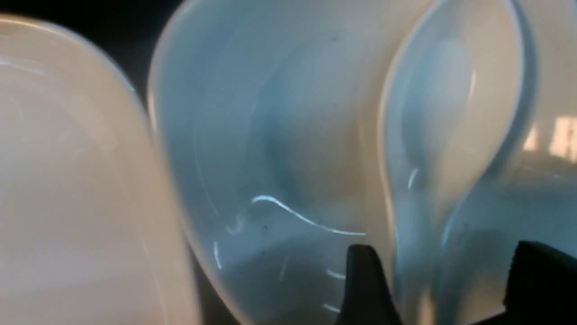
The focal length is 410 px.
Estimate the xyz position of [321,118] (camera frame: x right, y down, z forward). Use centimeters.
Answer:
(0.9, -1.9, 14.8)

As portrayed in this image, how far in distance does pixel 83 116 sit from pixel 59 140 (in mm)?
12

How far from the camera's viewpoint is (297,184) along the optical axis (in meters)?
0.152

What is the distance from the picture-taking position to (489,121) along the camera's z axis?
0.151 metres

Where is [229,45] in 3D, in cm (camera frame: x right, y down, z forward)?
(-2.3, -4.3, 14.1)

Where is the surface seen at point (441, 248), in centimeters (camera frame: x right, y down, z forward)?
(5.2, 2.8, 14.7)

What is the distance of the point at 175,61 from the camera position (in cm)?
14.0

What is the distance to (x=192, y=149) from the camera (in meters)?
0.146

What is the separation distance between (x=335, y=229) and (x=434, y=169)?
0.140 feet

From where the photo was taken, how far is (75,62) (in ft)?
0.452

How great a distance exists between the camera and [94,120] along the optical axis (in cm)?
14.3

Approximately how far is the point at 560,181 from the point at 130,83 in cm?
15.6

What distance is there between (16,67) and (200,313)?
0.108m

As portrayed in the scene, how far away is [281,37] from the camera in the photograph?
14.2cm

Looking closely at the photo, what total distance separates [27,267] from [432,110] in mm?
161

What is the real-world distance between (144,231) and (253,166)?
0.048 metres

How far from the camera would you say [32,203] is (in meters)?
0.148

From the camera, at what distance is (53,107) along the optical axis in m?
0.141
